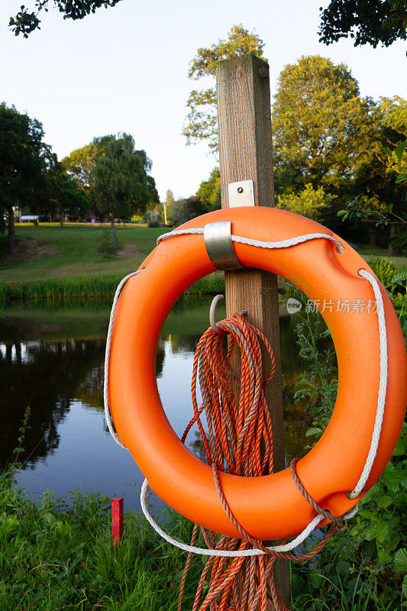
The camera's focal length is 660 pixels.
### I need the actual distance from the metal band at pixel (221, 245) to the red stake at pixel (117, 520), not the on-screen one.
1.19 m

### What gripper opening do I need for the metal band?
0.06 m

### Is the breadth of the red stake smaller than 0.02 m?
No

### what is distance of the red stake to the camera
2.27 m

